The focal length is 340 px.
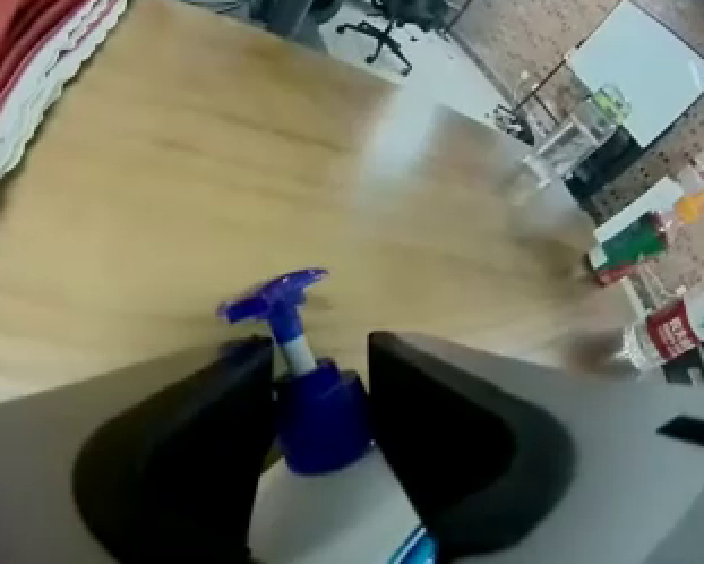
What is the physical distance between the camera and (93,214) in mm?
136

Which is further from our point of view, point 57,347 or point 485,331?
point 485,331

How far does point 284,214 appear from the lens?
20.3 cm

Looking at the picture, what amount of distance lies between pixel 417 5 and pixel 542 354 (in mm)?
2572

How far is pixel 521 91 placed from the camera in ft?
12.56

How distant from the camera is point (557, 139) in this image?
475 mm

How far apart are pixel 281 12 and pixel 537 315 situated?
0.56 meters

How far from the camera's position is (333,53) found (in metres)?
2.02

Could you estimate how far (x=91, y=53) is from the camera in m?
0.16

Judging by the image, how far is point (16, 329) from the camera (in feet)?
0.34

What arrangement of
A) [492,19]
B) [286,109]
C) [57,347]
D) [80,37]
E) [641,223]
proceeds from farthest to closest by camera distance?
[492,19] > [641,223] > [286,109] > [80,37] > [57,347]

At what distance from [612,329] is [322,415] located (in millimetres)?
453

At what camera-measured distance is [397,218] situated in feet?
0.86

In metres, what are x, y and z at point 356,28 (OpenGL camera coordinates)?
(0.074, 2.067, -2.318)

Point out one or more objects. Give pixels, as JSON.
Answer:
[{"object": "white pump bottle", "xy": [333, 558]}]

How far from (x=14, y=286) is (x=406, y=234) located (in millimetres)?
238

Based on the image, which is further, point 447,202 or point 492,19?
point 492,19

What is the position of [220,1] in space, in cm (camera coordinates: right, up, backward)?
(-25.0, 51.3, -46.9)
